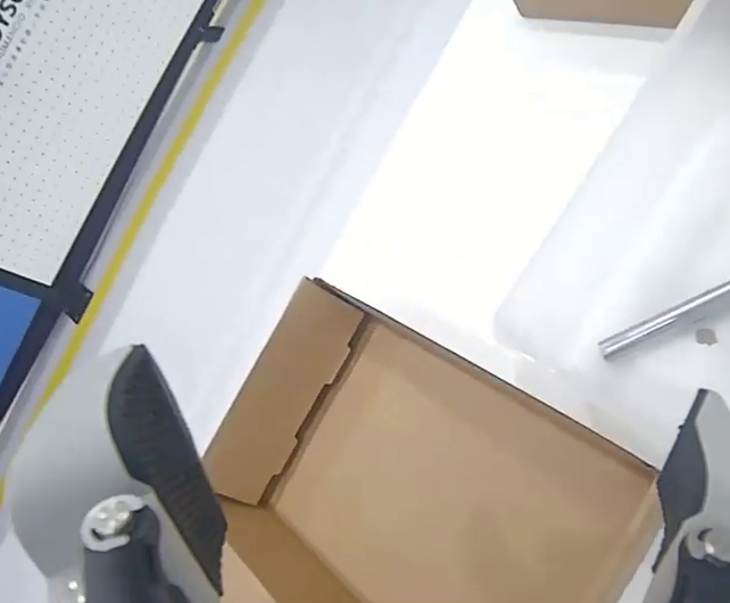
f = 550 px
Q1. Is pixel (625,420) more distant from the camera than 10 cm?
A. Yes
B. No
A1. A

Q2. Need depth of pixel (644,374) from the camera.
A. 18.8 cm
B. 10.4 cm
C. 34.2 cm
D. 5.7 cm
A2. C

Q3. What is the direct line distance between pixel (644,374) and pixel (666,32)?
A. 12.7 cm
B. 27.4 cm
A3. B

